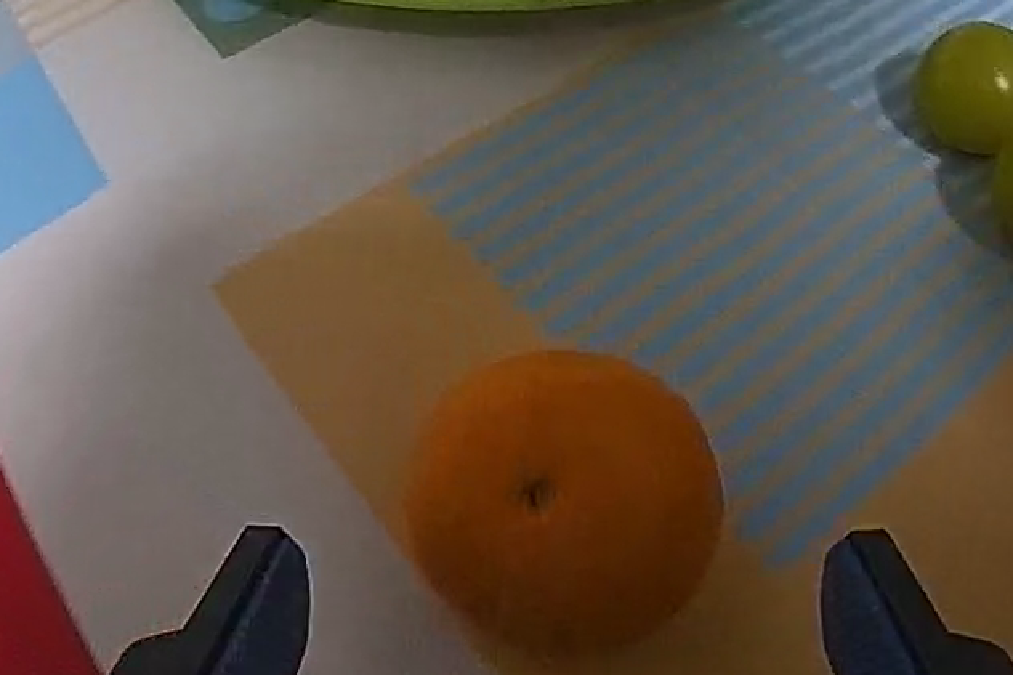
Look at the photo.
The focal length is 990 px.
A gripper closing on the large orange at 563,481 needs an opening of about 4.1 cm.
